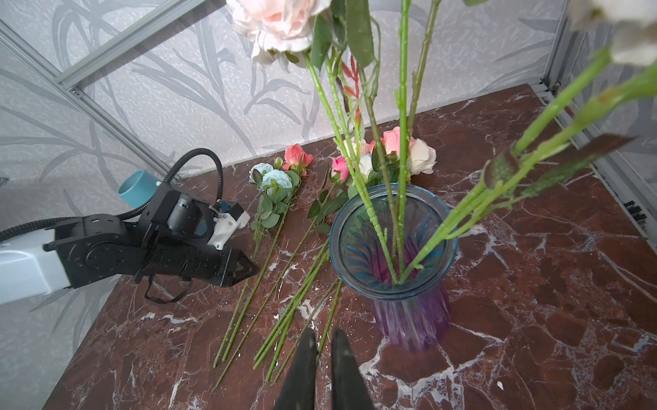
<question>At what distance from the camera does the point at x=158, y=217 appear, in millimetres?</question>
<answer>Roughly 324 millimetres</answer>
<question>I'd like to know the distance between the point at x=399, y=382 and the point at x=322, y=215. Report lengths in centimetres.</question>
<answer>Roughly 30.2 centimetres</answer>
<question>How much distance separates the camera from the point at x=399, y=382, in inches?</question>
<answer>Roughly 12.2 inches</answer>
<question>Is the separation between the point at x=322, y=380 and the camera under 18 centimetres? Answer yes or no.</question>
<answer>No</answer>
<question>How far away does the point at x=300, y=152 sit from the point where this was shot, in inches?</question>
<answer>Roughly 24.4 inches</answer>
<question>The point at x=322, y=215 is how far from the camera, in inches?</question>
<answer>Roughly 20.1 inches</answer>
